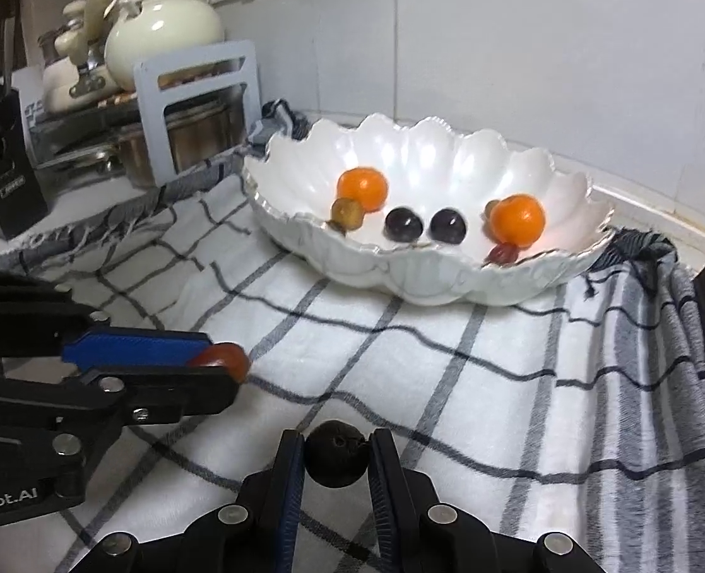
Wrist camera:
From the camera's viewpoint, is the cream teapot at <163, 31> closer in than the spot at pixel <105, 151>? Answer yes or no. Yes.
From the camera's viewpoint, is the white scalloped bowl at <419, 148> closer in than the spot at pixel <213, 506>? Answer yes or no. No.
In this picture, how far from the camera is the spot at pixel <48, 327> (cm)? 10.8 centimeters.
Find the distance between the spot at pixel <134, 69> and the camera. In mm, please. 302 millimeters.
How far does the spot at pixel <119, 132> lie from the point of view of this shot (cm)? 38.7 centimeters.
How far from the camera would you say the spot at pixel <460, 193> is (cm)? 37.1 centimeters.
